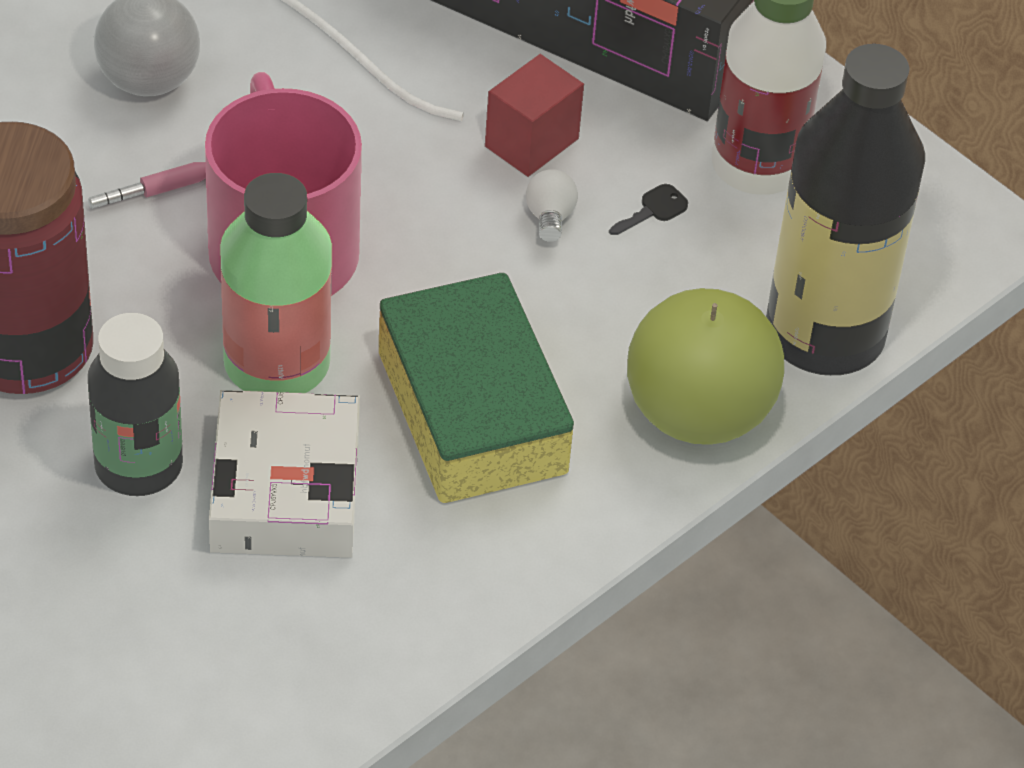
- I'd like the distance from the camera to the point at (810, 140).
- The camera is 1.52 m from the point at (810, 140).
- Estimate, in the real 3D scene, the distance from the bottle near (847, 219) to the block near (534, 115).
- Somewhere around 0.21 m.
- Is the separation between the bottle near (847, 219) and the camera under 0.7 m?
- No
